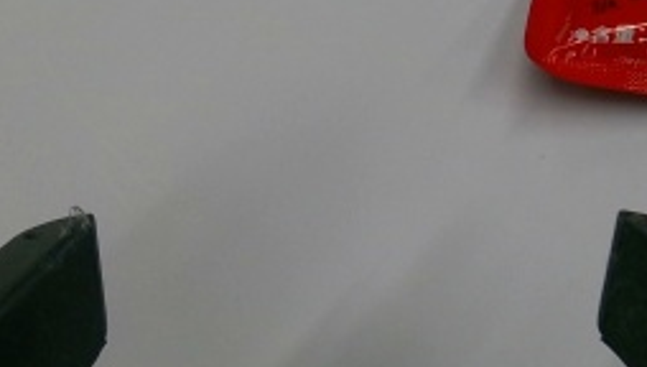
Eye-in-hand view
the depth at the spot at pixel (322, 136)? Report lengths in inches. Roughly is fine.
7in from the camera.
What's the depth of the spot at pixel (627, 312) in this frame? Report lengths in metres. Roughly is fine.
0.09m.
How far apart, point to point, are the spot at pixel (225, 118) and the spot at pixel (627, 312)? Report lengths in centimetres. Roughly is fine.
roughly 14cm
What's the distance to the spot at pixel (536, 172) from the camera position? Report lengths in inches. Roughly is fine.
The camera is 7in from the spot at pixel (536, 172).
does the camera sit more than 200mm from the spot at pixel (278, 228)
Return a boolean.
false
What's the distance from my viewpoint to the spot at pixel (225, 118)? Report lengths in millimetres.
Its depth is about 200mm.
